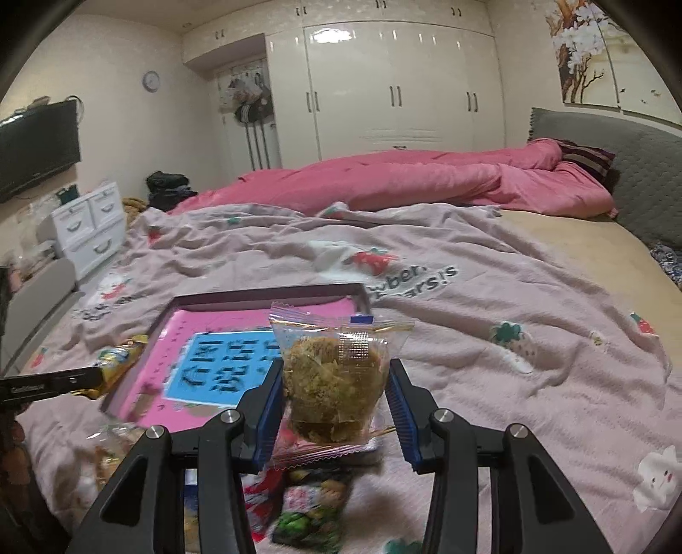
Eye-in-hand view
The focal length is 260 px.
* **larger camera distance the green packet at (309, 518) or the brown crumbly cake at (335, 384):** The green packet.
* **pixel (445, 195) behind pixel (537, 310) (depth):** 46.6 centimetres.
* **camera-to-rolled pink duvet at (405, 183) distance:** 68.9 centimetres.
* **depth excess of pixel (307, 211) over pixel (419, 321):** 37.5 centimetres.
* **est. distance the green packet at (309, 518) to the brown crumbly cake at (335, 384):** 12.0 centimetres.
* **pixel (342, 141) distance to camera:** 224.1 centimetres.
* **pixel (328, 295) depth from viewpoint:** 35.3 centimetres.
* **measured distance the rolled pink duvet at (405, 183) to pixel (328, 295):** 51.3 centimetres.
